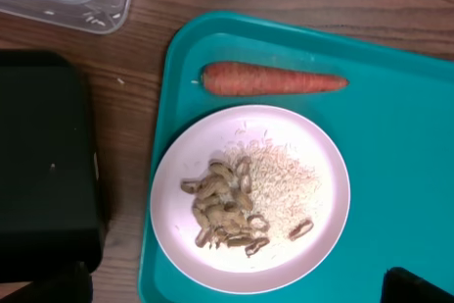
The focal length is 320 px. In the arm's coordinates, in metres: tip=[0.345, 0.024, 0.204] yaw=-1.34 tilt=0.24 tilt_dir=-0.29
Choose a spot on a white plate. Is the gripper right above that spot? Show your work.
White plate: pixel (247, 123)
Going straight down, the gripper lands at: (210, 150)
Error right in the image ≈ 0.033 m
Error up in the image ≈ 0.025 m
Image right, in the arm's axes = (cos(yaw), sin(yaw)) = (cos(-1.34), sin(-1.34)) = (0.229, -0.973)
Image up, in the arm's axes = (-sin(yaw), cos(yaw)) = (0.973, 0.229)
Move = error right × image right + error up × image up = 0.033 × (0.229, -0.973) + 0.025 × (0.973, 0.229) = (0.032, -0.026) m
New position = tip + move = (0.345, 0.024) + (0.032, -0.026) = (0.377, -0.002) m
Distance to move = √(0.032² + (-0.026)²) = 0.041 m
Lined up (within 0.02 m)? 0.041 ≥ 0.02, so no
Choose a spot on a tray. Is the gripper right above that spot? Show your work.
Tray: pixel (433, 123)
Going straight down, the gripper lands at: (210, 150)
Error right in the image ≈ 0.225 m
Error up in the image ≈ 0.024 m
Image right, in the arm's axes = (cos(yaw), sin(yaw)) = (cos(-1.34), sin(-1.34)) = (0.229, -0.973)
Image up, in the arm's axes = (-sin(yaw), cos(yaw)) = (0.973, 0.229)
Move = error right × image right + error up × image up = 0.225 × (0.229, -0.973) + 0.024 × (0.973, 0.229) = (0.075, -0.213) m
New position = tip + move = (0.345, 0.024) + (0.075, -0.213) = (0.420, -0.189) m
Distance to move = √(0.075² + (-0.213)²) = 0.226 m
Lined up (within 0.02 m)? 0.226 ≥ 0.02, so no
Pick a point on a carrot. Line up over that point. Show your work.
Carrot: pixel (231, 77)
Going straight down, the gripper lands at: (210, 150)
Error right in the image ≈ 0.017 m
Error up in the image ≈ 0.064 m
Image right, in the arm's axes = (cos(yaw), sin(yaw)) = (cos(-1.34), sin(-1.34)) = (0.229, -0.973)
Image up, in the arm's axes = (-sin(yaw), cos(yaw)) = (0.973, 0.229)
Move = error right × image right + error up × image up = 0.017 × (0.229, -0.973) + 0.064 × (0.973, 0.229) = (0.066, -0.002) m
New position = tip + move = (0.345, 0.024) + (0.066, -0.002) = (0.411, 0.022) m
Distance to move = √(0.066² + (-0.002)²) = 0.066 m
Lined up already (within 0.02 m)? 0.066 ≥ 0.02, so no
